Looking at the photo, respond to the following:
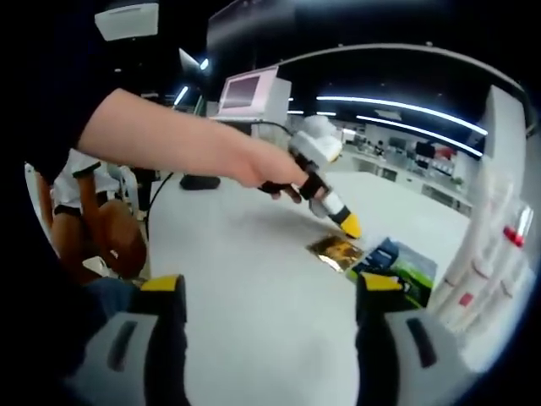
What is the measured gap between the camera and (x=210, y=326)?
114mm

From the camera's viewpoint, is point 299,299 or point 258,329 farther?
point 299,299

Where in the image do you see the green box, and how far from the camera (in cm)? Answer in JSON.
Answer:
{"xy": [416, 264], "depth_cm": 19.6}

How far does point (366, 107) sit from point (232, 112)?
4.88 metres

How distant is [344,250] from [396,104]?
4.91m

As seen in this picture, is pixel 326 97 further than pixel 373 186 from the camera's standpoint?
Yes

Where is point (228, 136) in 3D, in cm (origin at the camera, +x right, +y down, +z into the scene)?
(-5.1, -8.0, 20.7)

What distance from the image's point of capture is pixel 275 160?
0.744 ft

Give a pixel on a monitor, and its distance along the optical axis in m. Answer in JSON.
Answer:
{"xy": [251, 90], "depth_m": 0.645}

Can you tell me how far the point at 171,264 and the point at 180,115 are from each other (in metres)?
0.17

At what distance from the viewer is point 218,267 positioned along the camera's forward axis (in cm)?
18.2

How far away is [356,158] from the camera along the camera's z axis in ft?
8.28

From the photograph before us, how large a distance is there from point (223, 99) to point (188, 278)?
856mm

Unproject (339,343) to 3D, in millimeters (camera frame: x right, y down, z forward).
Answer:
(59, 121, 105)

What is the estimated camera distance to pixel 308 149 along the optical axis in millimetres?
238

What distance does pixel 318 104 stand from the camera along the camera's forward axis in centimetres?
457.5

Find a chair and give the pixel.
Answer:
(131, 188)

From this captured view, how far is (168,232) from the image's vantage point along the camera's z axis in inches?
8.79

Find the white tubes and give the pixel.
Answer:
(483, 252)

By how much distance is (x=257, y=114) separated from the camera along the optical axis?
624mm

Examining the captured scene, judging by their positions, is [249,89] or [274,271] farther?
[249,89]

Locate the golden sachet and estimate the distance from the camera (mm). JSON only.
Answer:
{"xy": [336, 251], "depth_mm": 232}
